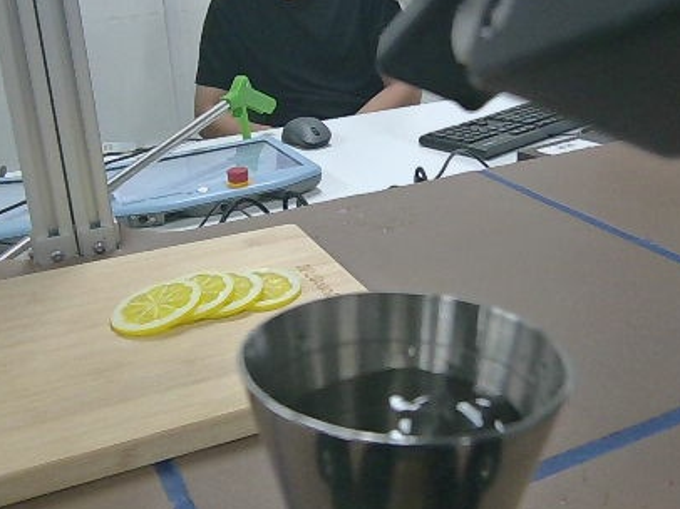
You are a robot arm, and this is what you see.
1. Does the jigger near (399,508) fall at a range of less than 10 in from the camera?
yes
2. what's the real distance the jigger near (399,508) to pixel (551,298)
17.9 in
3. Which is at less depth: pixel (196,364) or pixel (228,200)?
pixel (196,364)
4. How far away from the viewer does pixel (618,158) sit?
32.1 in
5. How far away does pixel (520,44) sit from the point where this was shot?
3.1 in
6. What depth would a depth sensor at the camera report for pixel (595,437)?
15.6 in
